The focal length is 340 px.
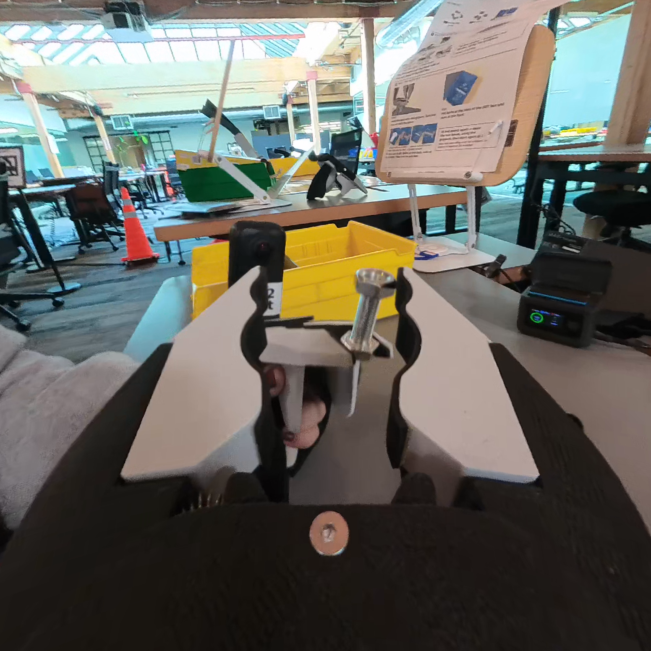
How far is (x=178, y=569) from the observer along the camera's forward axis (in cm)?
5.0

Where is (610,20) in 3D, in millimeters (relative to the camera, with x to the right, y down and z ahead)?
(2898, -3114, 3117)

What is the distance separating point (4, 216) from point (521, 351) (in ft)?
10.183

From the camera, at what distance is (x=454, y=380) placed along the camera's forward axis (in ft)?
0.268

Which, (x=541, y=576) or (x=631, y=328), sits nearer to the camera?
(x=541, y=576)

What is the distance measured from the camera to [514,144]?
0.510 meters

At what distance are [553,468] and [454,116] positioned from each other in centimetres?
68.9

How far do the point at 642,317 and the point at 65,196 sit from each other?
5021 millimetres

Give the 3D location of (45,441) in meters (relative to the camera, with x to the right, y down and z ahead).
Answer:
(-0.207, 0.083, 0.264)

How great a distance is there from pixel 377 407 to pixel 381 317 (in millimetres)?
182

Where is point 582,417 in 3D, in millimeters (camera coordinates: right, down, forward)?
(221, 77, 292)

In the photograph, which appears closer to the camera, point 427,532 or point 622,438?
point 427,532

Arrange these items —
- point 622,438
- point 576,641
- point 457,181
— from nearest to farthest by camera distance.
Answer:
point 576,641, point 622,438, point 457,181

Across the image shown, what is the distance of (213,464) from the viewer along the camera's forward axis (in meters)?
0.067

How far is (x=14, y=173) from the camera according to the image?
2407mm

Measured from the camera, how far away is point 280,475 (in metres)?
0.270

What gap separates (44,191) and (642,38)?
16.592 feet

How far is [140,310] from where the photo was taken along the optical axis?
2312 millimetres

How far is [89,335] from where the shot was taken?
6.754 feet

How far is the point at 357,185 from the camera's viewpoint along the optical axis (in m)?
0.873

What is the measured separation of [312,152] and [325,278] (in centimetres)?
58.3

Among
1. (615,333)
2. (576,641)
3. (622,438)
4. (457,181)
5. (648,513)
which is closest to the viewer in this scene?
(576,641)

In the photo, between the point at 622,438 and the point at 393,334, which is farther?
the point at 393,334
